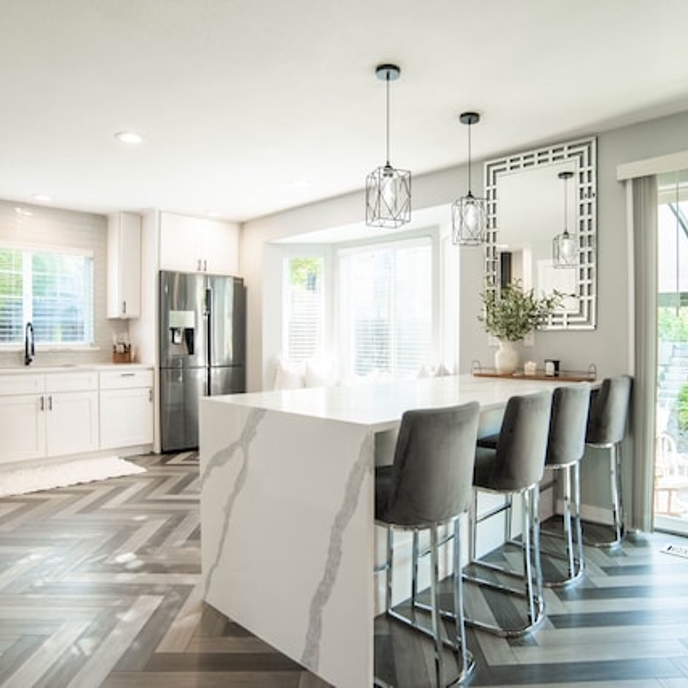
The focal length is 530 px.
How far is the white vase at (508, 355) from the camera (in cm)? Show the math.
Edge pixels: (506, 340), (506, 375)
True size ≈ 24.1 cm
Apparent size = 375 - 340 = 35 px
Depth = focal length · true size / apparent size = 530 · 24.1 / 35 = 364.9 cm
